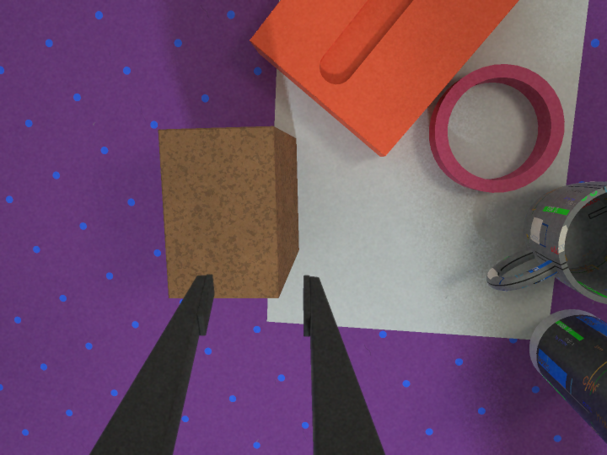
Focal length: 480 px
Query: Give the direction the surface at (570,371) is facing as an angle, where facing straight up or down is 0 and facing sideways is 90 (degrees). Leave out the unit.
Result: 90
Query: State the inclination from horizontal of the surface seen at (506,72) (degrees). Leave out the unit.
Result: 0
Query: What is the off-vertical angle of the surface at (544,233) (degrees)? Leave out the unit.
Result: 2
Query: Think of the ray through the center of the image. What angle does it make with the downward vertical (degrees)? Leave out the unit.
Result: 9
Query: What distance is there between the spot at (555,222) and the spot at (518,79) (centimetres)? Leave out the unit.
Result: 11
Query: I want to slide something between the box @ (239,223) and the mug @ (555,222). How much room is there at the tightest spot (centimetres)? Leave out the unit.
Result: 14
